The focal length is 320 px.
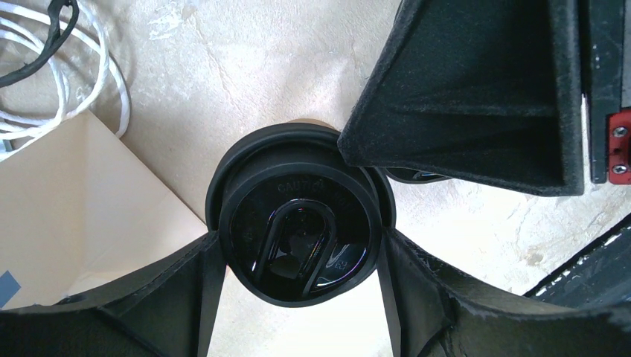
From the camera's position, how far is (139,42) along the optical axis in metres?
0.20

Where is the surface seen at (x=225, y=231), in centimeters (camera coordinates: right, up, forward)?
(-3.9, -2.1, 13.3)

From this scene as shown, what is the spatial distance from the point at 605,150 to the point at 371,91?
59 mm

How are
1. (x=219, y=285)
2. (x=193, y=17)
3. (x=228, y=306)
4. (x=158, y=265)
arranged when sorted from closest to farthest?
(x=158, y=265) < (x=219, y=285) < (x=193, y=17) < (x=228, y=306)

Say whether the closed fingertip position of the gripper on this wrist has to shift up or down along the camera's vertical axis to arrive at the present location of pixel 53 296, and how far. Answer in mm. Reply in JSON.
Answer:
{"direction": "down", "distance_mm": 36}

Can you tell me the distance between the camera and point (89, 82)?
0.21 m

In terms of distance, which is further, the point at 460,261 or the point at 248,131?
the point at 460,261

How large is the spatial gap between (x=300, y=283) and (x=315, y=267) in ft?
0.04

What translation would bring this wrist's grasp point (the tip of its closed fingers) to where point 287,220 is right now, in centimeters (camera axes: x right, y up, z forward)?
(-0.6, 0.9, -1.5)

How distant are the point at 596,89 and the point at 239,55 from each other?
19.2cm

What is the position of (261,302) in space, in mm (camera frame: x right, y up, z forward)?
(-52, -107, 283)

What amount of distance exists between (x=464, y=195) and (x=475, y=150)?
0.558ft

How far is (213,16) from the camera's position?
19.9 cm

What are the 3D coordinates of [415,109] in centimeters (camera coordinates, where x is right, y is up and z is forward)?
(2.8, 2.1, 9.4)

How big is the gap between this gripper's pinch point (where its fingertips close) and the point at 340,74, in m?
0.12

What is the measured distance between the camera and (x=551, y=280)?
0.916ft

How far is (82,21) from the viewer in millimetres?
197

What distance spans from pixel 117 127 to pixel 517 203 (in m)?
0.30

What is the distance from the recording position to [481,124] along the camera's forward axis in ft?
0.29

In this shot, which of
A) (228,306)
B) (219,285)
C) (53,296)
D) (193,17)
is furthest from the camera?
(228,306)

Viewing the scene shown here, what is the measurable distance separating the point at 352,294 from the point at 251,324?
0.321ft

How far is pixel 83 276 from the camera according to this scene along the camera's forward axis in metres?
0.18

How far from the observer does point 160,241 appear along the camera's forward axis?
0.730ft

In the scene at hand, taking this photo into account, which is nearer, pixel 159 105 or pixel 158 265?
pixel 158 265

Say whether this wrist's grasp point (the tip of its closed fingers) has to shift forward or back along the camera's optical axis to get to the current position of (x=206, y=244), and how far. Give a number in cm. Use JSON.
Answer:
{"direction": "back", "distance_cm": 2.7}

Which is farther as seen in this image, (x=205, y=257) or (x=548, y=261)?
(x=548, y=261)

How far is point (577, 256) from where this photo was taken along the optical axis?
27.2 cm
